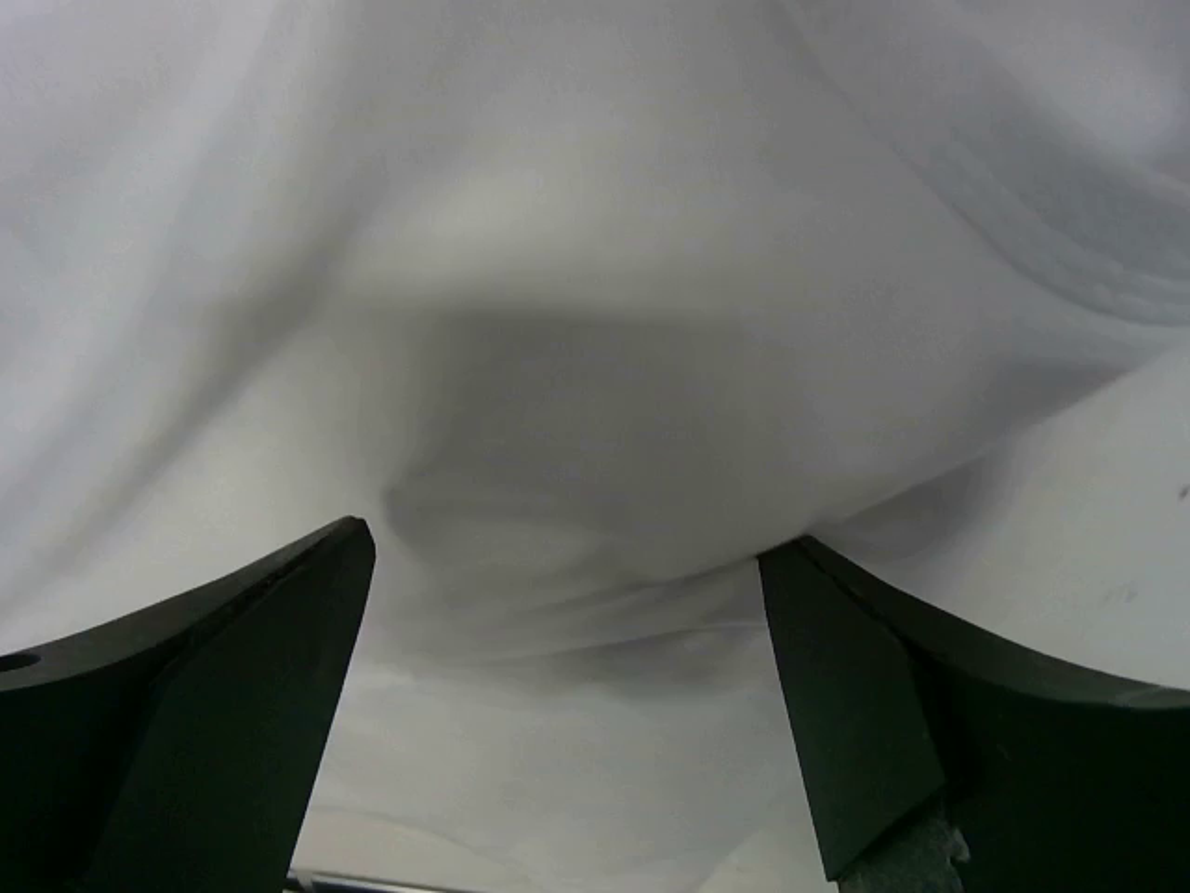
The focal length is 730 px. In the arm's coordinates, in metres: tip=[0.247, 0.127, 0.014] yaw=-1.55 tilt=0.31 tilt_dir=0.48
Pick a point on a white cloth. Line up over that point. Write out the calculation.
White cloth: at (608, 296)
Going straight down, the gripper lands at: (568, 524)
Gap right in the image ≈ 0.007 m
Gap up in the image ≈ 0.051 m
Image right, in the arm's axes = (cos(yaw), sin(yaw)) = (cos(-1.55), sin(-1.55)) = (0.021, -1.000)
Image up, in the arm's axes = (-sin(yaw), cos(yaw)) = (1.000, 0.021)
Move = gap right × image right + gap up × image up = 0.007 × (0.021, -1.000) + 0.051 × (1.000, 0.021) = (0.051, -0.006) m
Goal = tip + move = (0.247, 0.127) + (0.051, -0.006) = (0.298, 0.121) m
Length of the move = √(0.051² + (-0.006)²) = 0.051 m
Lined up to begin with (within 0.02 m)? 0.051 ≥ 0.02, so no
